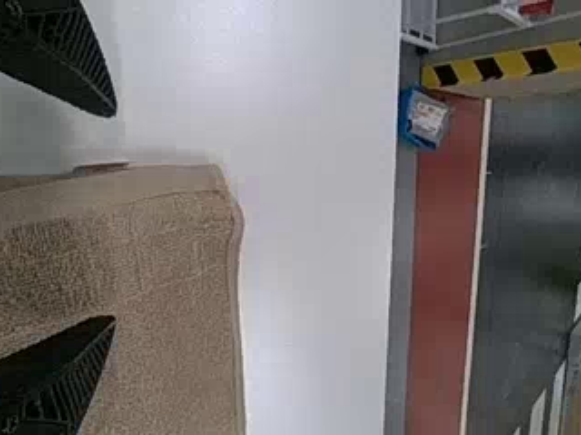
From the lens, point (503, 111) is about 2.9 m away.
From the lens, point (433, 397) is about 2.6 m away.
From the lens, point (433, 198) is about 2.2 m away.
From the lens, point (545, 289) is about 4.4 m away.
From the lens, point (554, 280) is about 4.6 m away.
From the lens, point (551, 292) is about 4.6 m away.
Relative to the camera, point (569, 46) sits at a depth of 1.5 m.
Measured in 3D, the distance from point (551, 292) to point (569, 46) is 3.9 m.
